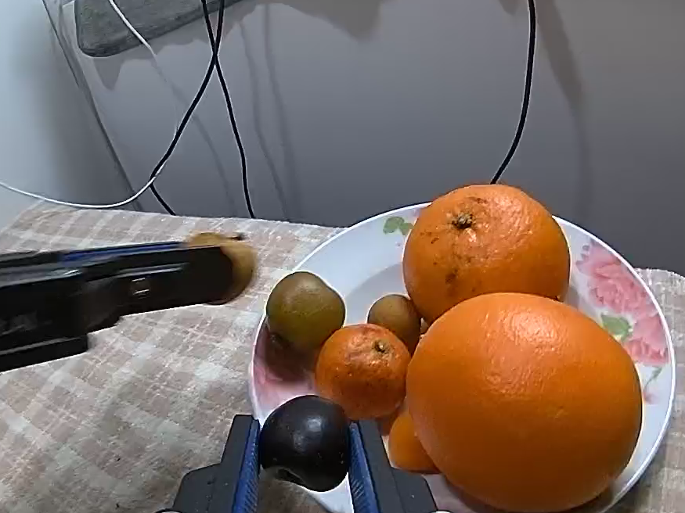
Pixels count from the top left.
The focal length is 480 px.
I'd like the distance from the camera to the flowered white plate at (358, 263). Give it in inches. The flowered white plate at (358, 263) sits about 9 in away.
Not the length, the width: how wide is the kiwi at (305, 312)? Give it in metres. About 0.03 m, judging by the image.
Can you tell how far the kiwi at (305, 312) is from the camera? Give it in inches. The kiwi at (305, 312) sits about 7 in away.
